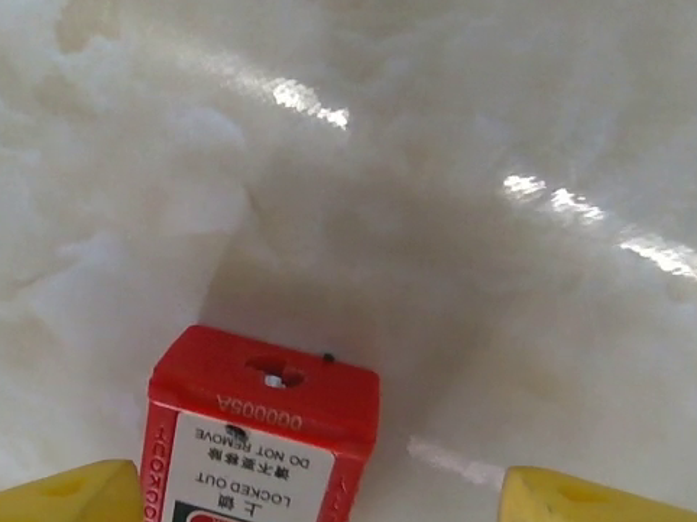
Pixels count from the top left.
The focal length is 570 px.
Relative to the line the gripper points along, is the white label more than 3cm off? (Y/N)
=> N
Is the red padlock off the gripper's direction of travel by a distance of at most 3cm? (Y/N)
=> Y
